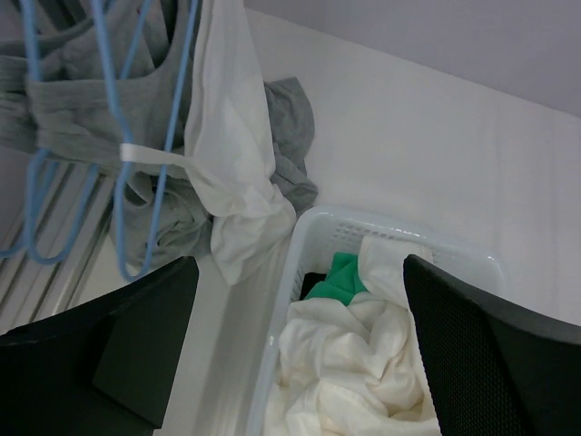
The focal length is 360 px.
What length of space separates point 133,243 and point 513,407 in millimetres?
425

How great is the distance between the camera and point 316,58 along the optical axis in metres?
0.595

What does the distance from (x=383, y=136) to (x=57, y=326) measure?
553mm

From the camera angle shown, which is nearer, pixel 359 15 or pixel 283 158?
pixel 283 158

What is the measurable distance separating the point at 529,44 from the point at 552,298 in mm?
390

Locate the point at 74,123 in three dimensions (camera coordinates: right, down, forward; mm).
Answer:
(-107, -46, 170)

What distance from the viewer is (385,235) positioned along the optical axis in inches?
16.20

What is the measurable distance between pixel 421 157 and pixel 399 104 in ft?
0.332

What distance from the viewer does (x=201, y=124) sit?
28.9 cm

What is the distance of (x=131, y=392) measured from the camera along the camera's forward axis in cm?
9.4

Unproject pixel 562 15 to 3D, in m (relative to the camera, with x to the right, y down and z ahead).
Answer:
(0.372, -0.282, 0.490)

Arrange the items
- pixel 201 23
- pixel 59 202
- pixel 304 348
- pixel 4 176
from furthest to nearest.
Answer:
pixel 59 202 → pixel 4 176 → pixel 304 348 → pixel 201 23

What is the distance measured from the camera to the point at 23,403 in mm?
61

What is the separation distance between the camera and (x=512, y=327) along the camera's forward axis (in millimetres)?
75

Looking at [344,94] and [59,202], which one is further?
[344,94]

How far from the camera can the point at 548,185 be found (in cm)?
59.3

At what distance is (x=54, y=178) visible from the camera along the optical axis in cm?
47.1

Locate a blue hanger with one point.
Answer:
(113,91)
